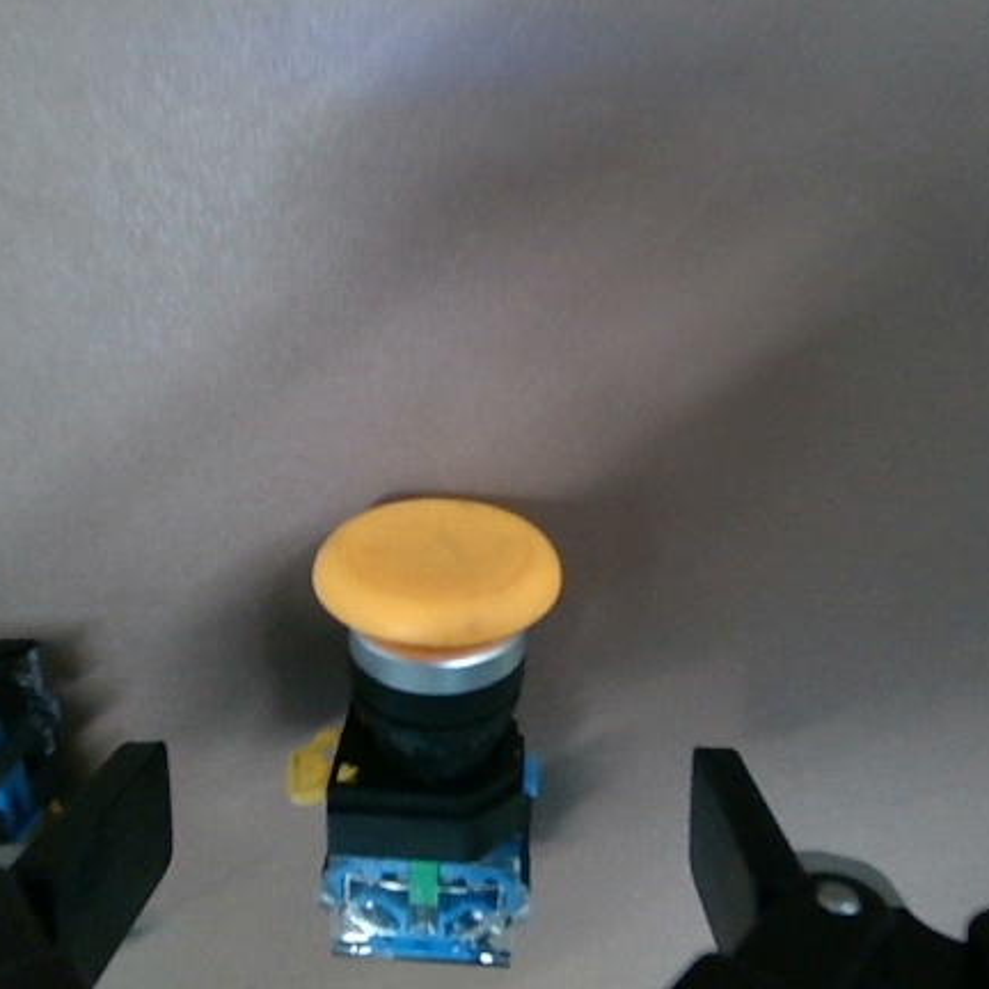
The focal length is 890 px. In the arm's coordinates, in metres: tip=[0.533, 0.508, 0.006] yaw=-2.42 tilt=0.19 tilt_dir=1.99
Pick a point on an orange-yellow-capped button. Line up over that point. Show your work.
Orange-yellow-capped button: pixel (438, 575)
Going straight down, the gripper lands at: (439, 765)
Offset right in the image ≈ 0.002 m
Offset up in the image ≈ 0.043 m
Image right, in the arm's axes = (cos(yaw), sin(yaw)) = (cos(-2.42), sin(-2.42)) = (-0.751, -0.661)
Image up, in the arm's axes = (-sin(yaw), cos(yaw)) = (0.661, -0.751)
Move = offset right * image right + offset up * image up = 0.002 * (-0.751, -0.661) + 0.043 * (0.661, -0.751) = (0.027, -0.034) m
New position = tip + move = (0.533, 0.508) + (0.027, -0.034) = (0.560, 0.474) m
Length of the move = sqrt(0.027^2 + (-0.034)^2) = 0.043 m
Lined up to begin with (within 0.02 m)? 0.043 >= 0.02, so no
